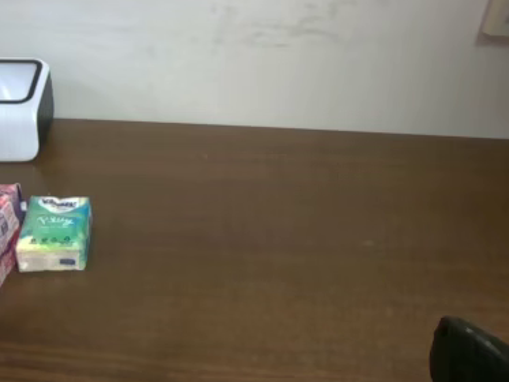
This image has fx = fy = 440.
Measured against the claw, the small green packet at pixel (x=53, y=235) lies left.
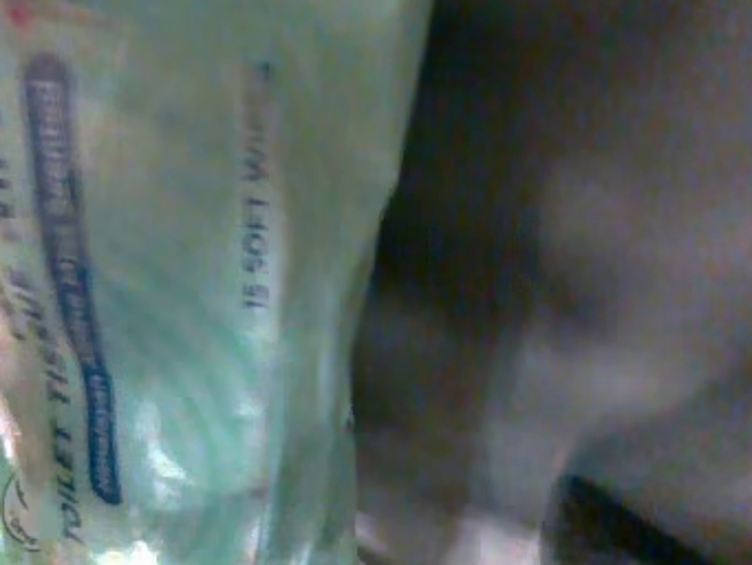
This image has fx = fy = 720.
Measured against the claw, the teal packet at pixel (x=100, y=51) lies left.
